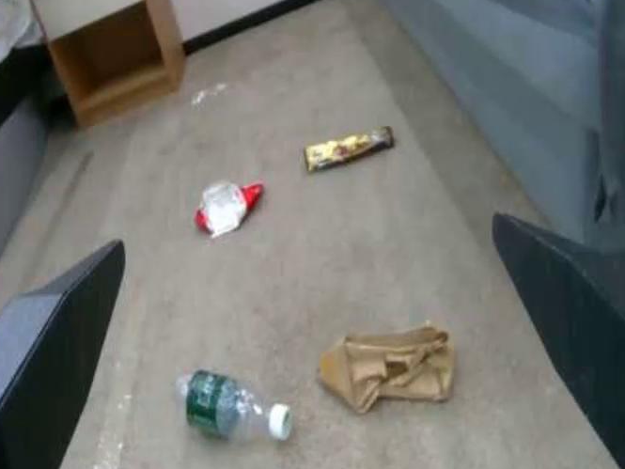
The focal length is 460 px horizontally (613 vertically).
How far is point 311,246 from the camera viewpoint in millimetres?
889

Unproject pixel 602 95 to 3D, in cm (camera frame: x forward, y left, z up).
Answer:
(52.9, -31.9, 11.6)

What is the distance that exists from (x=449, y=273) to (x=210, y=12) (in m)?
1.51

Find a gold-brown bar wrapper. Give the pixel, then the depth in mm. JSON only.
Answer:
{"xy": [349, 147], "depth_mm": 1054}

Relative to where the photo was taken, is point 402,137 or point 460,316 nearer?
point 460,316

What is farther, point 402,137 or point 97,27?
point 97,27

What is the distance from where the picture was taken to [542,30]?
608 mm

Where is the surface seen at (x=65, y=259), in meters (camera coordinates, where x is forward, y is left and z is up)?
(1.102, 0.611, -0.048)

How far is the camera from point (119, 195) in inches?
49.25

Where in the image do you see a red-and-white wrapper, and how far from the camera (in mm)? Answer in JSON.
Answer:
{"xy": [226, 206], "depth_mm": 1004}

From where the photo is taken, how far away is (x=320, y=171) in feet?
3.46

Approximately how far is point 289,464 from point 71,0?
4.745 feet

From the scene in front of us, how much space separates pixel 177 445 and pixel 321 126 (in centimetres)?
71.5

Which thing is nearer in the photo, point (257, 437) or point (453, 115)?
point (257, 437)

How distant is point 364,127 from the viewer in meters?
1.14

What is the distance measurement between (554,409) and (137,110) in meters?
1.52

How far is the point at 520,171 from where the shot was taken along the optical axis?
813mm

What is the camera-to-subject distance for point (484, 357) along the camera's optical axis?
645 millimetres

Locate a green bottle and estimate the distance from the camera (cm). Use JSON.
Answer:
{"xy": [226, 409], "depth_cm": 63.6}

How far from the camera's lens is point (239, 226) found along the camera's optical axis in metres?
1.00
